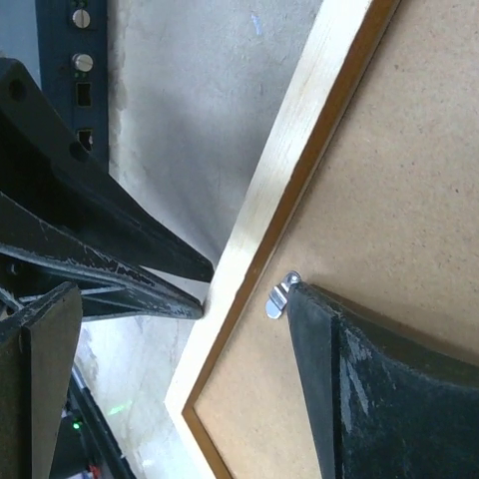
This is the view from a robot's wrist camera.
The small metal clip at pixel 276,301 — depth? Tell me briefly.

It's about 164 millimeters away.

Hey, is the hand aimed at the small metal clip at pixel 276,301 to within about 20 millimeters? Return a boolean.

false

What's the left-right separation from the fingertips to the brown backing board at pixel 444,230? Tell me briefly.

It comes to 65 millimeters to the right.

